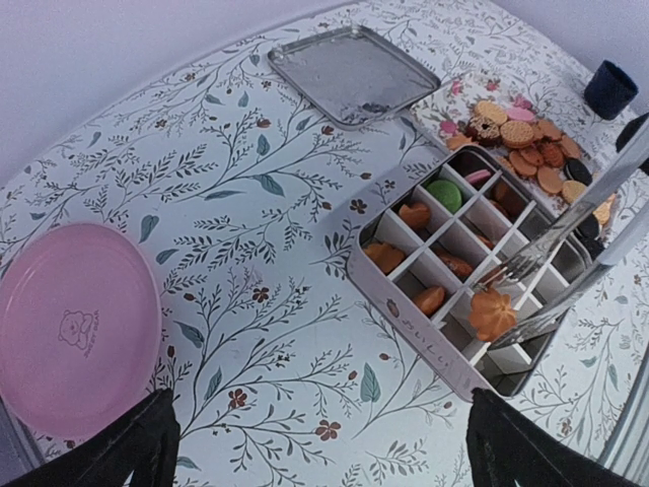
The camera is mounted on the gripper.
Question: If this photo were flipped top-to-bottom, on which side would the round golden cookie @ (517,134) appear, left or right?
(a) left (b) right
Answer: b

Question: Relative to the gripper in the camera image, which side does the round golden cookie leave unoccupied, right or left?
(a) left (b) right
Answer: a

